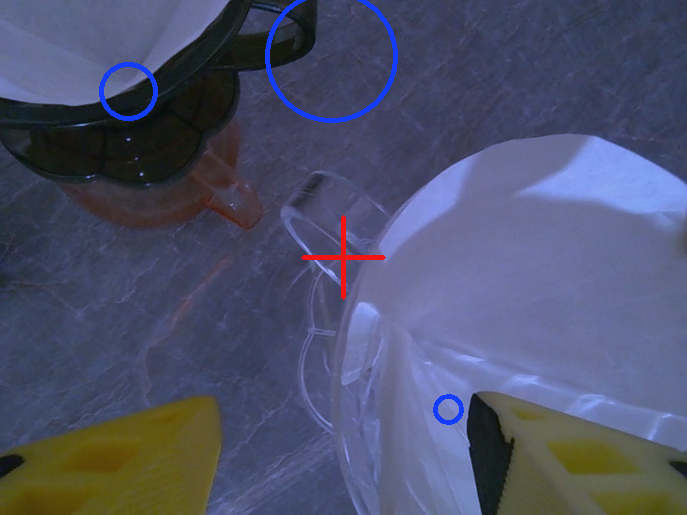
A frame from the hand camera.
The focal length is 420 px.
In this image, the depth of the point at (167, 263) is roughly 25.2 cm.
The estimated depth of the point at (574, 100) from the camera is 33.4 cm.
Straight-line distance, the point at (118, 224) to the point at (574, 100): 34.7 cm.
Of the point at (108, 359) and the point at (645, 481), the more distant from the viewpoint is the point at (108, 359).
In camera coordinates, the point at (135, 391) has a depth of 24.2 cm.
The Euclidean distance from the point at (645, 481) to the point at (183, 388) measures 23.7 cm.
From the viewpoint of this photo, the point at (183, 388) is 24.8 cm away.
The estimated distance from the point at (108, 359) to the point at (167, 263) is 6.4 cm.
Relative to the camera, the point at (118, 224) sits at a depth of 24.6 cm.
